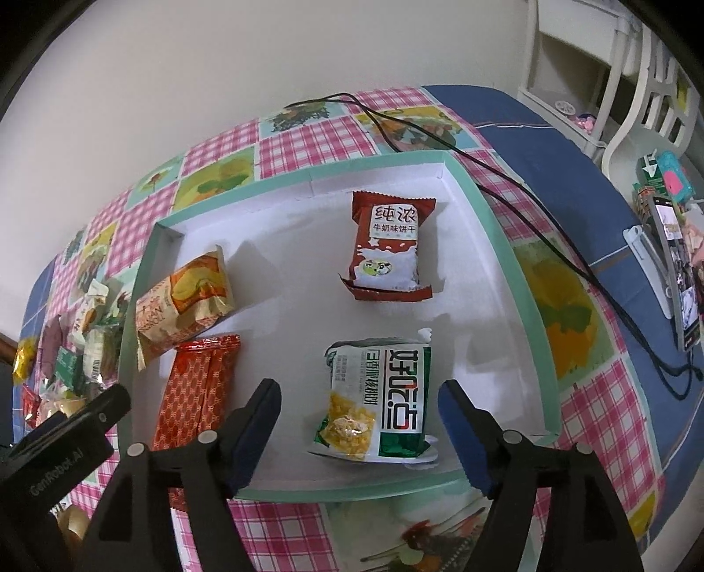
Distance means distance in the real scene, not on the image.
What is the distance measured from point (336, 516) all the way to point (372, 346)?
0.106 m

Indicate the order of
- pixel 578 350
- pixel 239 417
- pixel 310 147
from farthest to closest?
pixel 310 147
pixel 578 350
pixel 239 417

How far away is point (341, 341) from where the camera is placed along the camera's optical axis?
16.4cm

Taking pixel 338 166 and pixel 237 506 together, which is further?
pixel 338 166

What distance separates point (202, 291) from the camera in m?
0.160

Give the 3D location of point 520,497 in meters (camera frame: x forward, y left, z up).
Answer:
(0.045, -0.039, -0.045)

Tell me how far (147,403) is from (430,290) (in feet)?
0.768

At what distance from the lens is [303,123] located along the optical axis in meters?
0.289

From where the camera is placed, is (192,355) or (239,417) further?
(192,355)

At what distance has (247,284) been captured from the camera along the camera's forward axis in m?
0.196

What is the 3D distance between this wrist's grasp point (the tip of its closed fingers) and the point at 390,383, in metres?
0.015

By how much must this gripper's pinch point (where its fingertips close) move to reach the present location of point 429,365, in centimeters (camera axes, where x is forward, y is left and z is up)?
(0.2, -3.5, 0.9)

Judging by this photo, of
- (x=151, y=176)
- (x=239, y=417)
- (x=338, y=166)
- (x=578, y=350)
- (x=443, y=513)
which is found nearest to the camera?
(x=239, y=417)

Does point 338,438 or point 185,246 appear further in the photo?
point 185,246

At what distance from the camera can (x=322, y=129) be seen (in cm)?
27.5

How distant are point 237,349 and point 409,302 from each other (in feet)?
0.392

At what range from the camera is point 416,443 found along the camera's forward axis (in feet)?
0.377

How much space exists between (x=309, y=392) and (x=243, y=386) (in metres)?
0.046

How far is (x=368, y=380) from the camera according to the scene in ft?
0.431

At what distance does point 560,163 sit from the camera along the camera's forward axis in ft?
0.752

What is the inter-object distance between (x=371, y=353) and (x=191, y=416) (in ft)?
0.386

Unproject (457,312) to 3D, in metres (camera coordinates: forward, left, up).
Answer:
(0.167, -0.065, -0.002)

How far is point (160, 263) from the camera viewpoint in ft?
0.699

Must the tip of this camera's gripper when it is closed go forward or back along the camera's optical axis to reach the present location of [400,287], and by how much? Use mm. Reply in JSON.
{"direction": "forward", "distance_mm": 27}

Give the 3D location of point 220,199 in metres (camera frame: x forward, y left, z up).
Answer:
(0.212, 0.126, 0.102)

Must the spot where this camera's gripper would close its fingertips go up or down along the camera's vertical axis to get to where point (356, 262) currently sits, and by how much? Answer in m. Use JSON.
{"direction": "up", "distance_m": 0.065}

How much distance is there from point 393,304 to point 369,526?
141 mm
